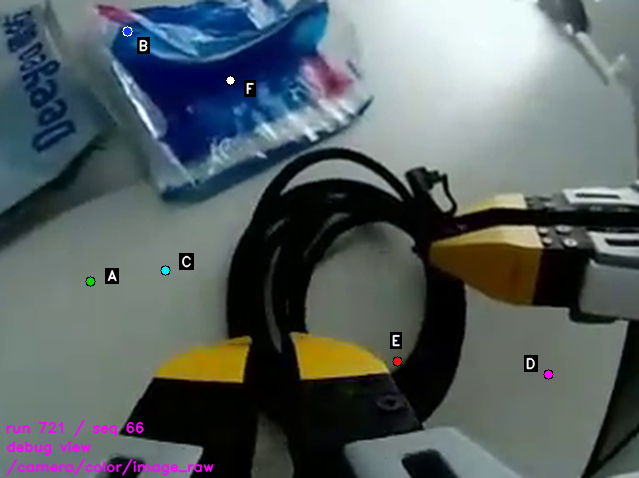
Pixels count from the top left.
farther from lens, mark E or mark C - Mark E.
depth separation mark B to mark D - 90 millimeters.
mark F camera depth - 165 millimeters.
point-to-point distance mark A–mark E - 121 millimeters.
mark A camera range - 117 millimeters.
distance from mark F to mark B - 56 millimeters.
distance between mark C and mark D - 219 millimeters.
